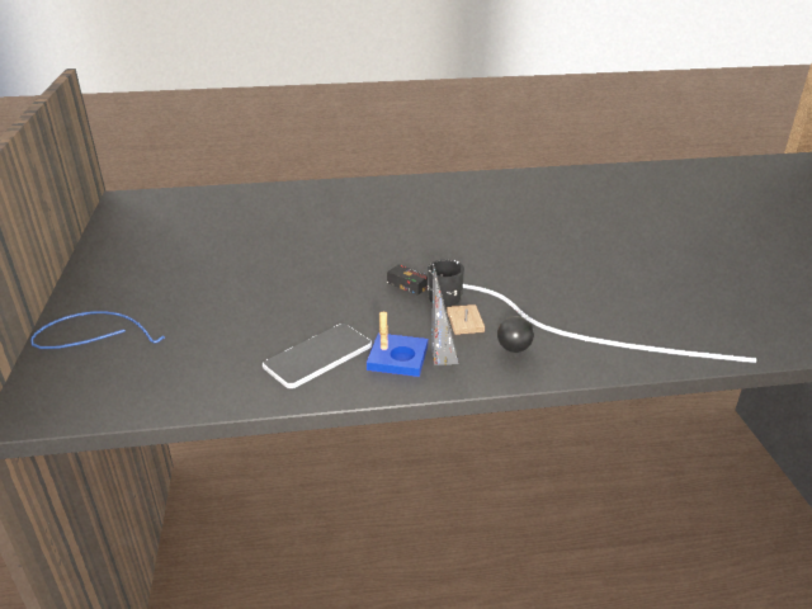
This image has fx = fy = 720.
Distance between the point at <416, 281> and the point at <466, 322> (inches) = 5.3
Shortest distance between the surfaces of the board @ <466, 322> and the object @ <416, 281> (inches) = 2.8
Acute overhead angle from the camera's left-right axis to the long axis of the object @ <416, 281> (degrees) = 37
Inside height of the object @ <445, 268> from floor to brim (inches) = 2.1
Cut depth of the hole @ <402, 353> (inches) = 0.5
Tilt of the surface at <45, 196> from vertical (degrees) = 0
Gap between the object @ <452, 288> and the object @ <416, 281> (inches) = 0.4
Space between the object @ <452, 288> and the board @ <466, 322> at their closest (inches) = 0.7
